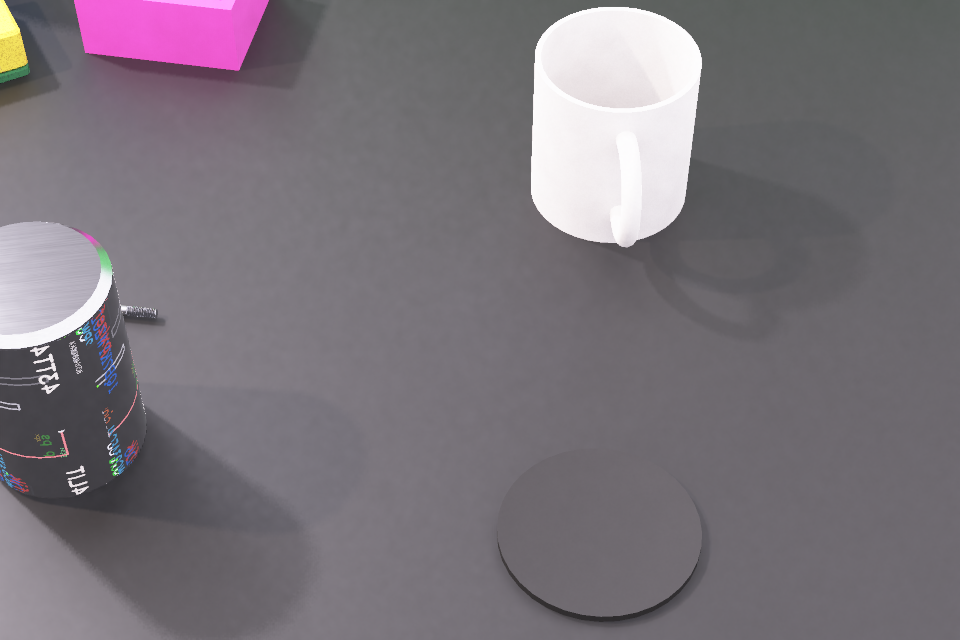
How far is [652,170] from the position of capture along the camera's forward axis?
33.52 inches

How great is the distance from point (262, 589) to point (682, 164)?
30.7 cm

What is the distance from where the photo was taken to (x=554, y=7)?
3.338 feet

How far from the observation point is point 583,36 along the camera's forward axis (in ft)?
2.889

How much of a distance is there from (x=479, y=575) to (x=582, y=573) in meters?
0.045

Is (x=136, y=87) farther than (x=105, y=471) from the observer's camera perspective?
Yes

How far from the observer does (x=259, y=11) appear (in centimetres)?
100.4

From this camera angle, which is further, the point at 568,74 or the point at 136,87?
the point at 136,87

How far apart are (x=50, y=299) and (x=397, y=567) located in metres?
0.189

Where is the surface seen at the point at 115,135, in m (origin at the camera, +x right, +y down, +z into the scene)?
(-0.201, -0.102, 0.940)

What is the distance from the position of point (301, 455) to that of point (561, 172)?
199 millimetres

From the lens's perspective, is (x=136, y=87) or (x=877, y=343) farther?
(x=136, y=87)

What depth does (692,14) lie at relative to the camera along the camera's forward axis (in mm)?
1013

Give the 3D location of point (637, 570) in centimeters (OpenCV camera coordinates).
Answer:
(6.9, 10.9, 74.2)

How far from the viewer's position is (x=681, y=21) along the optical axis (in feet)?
3.309

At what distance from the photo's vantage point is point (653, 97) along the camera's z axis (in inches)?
35.60

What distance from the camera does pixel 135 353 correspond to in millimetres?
832
